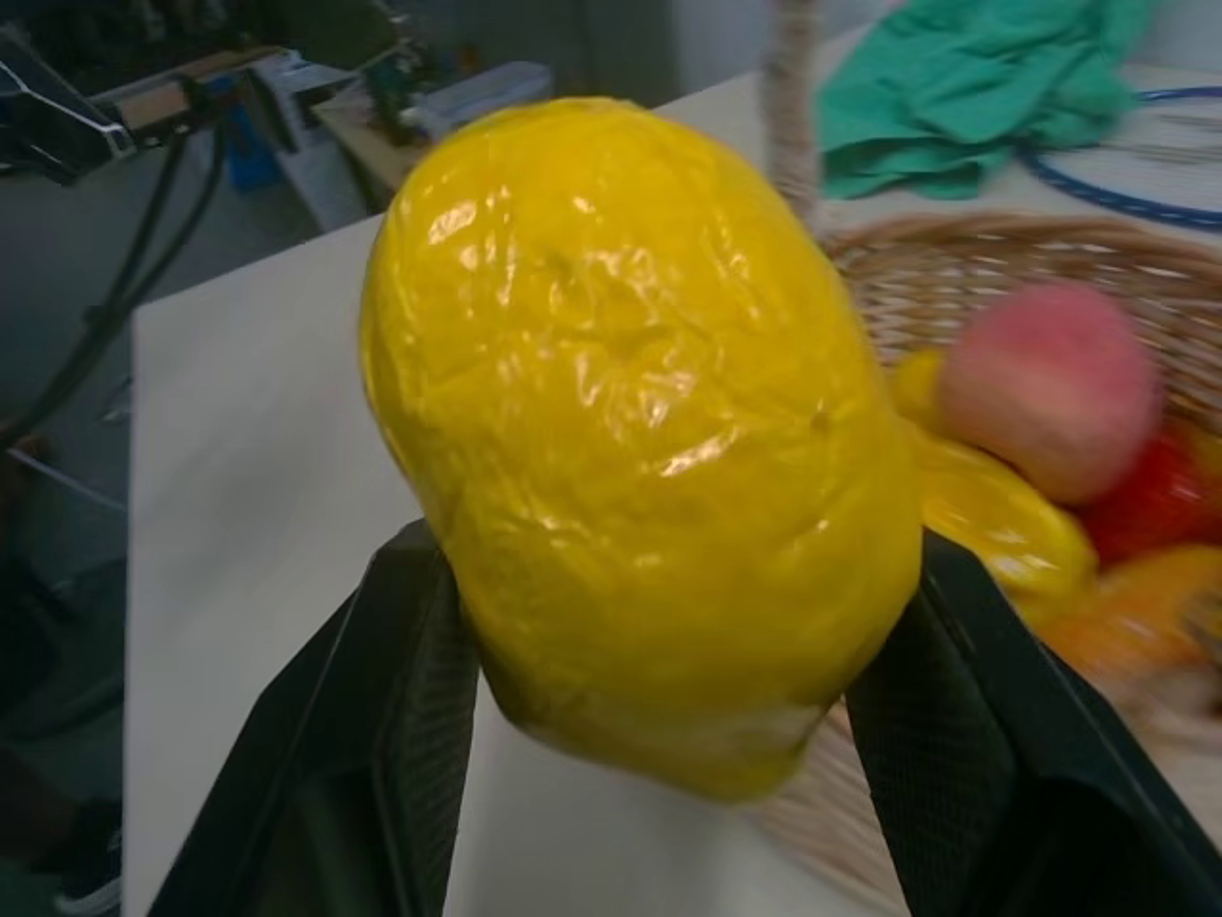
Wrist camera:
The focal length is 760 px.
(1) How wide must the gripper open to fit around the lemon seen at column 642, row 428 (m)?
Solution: ~0.043 m
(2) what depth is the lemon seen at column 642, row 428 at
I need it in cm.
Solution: ~6.0 cm
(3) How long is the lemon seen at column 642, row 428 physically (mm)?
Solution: ~75 mm
